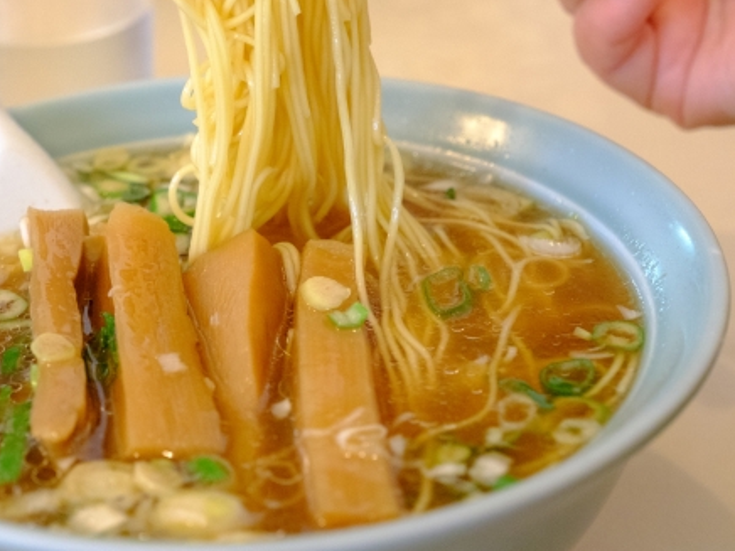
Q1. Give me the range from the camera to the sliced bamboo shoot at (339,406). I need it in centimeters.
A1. Somewhere near 36.0cm.

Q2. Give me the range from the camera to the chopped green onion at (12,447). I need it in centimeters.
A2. Somewhere near 35.9cm.

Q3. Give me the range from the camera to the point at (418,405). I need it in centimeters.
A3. Somewhere near 37.1cm.

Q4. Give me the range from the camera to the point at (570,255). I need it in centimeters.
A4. Somewhere near 41.9cm.

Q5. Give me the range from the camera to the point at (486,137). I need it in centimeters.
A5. Somewhere near 45.7cm.

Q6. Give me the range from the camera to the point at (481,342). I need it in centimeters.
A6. Somewhere near 39.0cm.

